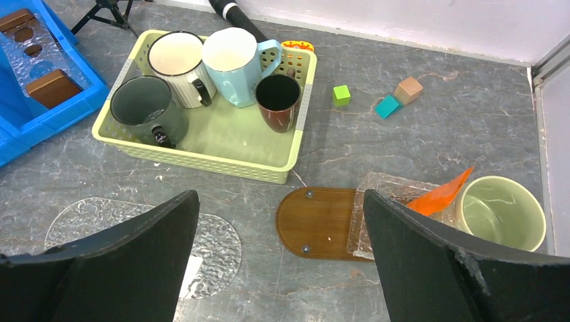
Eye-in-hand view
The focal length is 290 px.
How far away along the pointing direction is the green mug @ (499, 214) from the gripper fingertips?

104 mm.

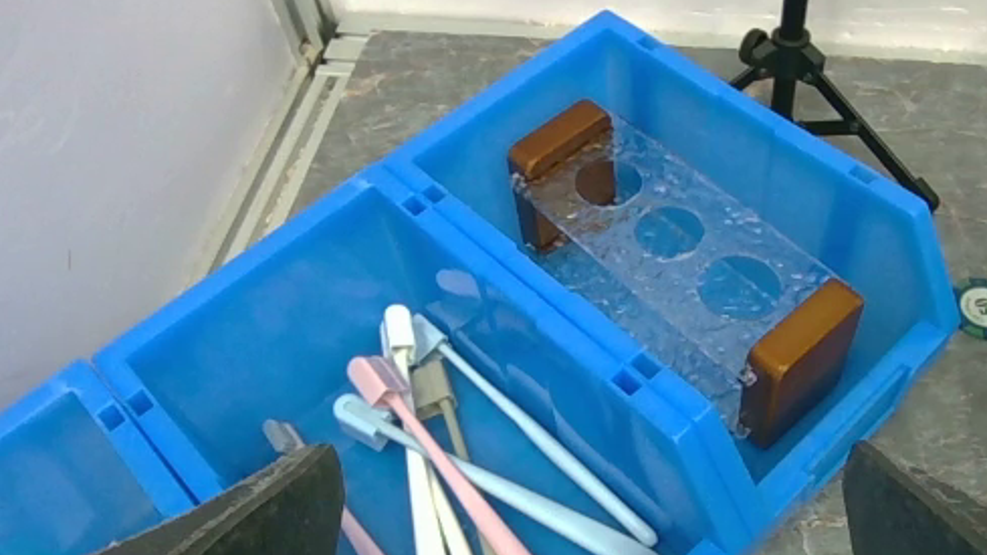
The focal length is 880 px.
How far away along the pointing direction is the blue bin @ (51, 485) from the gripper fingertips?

115 mm.

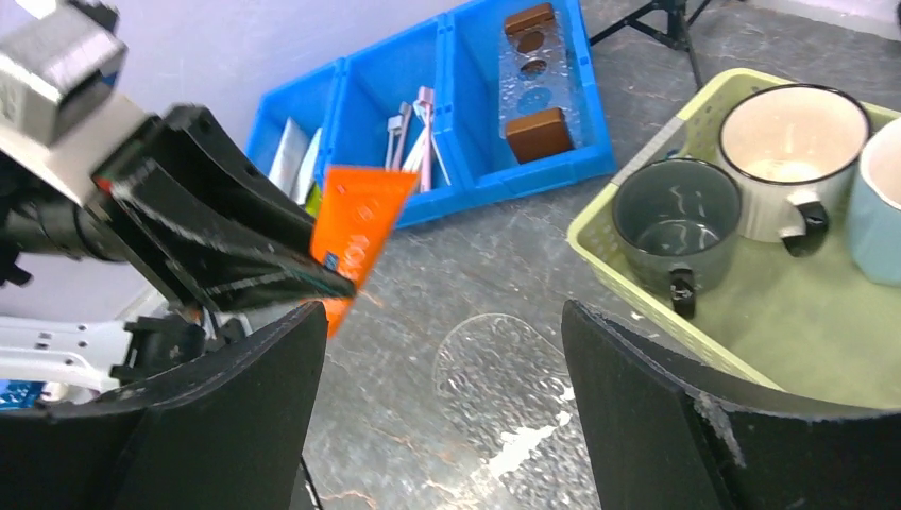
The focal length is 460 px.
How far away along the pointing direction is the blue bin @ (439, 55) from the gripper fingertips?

426 mm.

